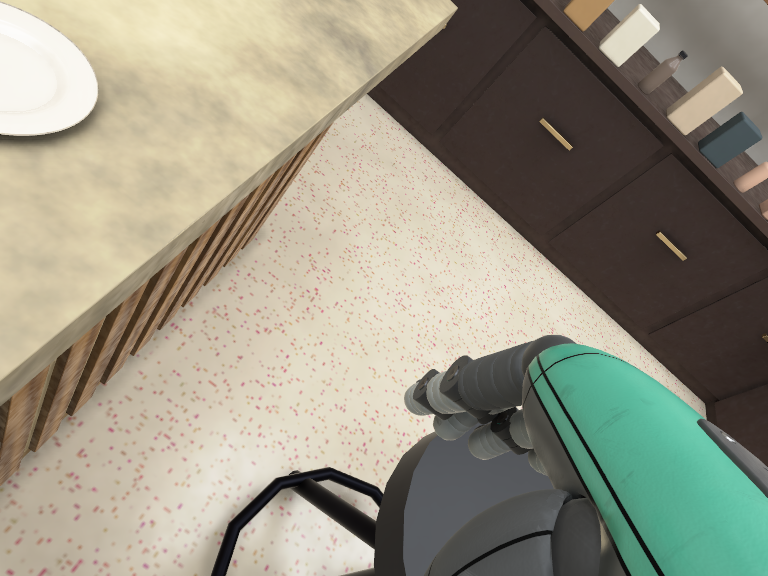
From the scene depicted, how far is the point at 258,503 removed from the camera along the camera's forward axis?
119.0 centimetres

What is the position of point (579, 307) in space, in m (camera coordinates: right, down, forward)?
(0.967, 0.096, 2.604)

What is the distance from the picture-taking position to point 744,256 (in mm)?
2278

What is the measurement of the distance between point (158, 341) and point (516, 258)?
169.7cm

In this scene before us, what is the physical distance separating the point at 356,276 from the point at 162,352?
723 millimetres

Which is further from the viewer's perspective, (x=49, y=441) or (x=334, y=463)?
(x=334, y=463)

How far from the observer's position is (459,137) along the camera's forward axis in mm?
2427

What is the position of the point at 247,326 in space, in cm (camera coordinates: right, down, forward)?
(-38.9, 11.0, 150.0)

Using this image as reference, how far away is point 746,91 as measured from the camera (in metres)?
2.814

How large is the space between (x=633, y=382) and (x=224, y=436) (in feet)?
4.353

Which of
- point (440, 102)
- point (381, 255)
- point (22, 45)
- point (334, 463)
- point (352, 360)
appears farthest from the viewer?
point (440, 102)

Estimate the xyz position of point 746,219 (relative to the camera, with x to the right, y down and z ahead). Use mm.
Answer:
(1513, -286, 2198)

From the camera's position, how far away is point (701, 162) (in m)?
2.084

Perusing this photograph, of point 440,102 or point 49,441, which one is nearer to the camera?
point 49,441

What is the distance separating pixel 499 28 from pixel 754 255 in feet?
4.757

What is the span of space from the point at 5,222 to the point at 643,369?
2799mm

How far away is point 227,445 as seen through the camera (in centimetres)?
130.1

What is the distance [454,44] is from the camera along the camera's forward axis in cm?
219.1

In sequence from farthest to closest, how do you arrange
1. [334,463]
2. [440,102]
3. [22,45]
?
[440,102]
[334,463]
[22,45]

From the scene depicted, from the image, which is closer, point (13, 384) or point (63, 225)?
point (13, 384)

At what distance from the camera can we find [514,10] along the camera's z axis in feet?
6.677

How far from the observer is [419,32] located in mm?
1000

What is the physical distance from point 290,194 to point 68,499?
114.2cm
